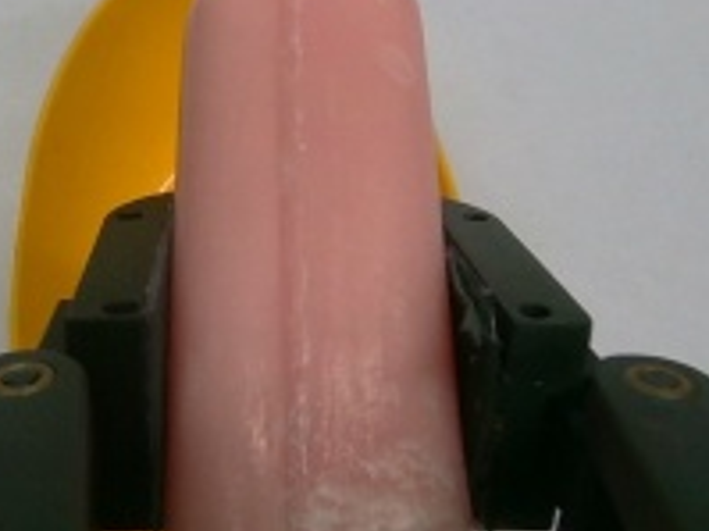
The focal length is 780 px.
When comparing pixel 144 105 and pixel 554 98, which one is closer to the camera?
pixel 144 105

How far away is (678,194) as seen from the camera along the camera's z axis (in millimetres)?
198

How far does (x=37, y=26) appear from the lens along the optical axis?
0.183 metres

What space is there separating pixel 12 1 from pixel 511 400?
0.538 ft

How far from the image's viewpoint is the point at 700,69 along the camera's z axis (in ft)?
0.685

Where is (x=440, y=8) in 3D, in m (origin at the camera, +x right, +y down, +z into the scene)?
(0.021, -0.065, 0.202)

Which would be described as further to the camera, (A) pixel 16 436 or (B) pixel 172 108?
(B) pixel 172 108

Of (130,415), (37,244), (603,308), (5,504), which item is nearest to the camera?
(5,504)

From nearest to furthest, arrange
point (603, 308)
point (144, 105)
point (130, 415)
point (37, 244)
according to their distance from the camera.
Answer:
point (130, 415)
point (37, 244)
point (144, 105)
point (603, 308)

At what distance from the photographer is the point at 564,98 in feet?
0.657

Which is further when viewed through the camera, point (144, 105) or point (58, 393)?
point (144, 105)

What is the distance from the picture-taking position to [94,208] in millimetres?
129

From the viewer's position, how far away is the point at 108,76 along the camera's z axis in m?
0.132

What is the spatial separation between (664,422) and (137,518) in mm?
54

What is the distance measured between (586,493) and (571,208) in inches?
4.77

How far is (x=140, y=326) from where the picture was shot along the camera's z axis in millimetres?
77

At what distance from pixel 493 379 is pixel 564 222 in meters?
0.116

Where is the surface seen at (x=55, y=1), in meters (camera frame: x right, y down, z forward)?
(-0.075, -0.066, 0.186)

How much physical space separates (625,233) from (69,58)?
0.435 feet

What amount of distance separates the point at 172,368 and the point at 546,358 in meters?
0.040

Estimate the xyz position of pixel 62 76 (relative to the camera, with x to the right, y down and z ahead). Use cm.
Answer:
(-4.9, -3.2, 12.4)

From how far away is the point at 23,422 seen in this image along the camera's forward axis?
0.219ft

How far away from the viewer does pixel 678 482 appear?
66 millimetres
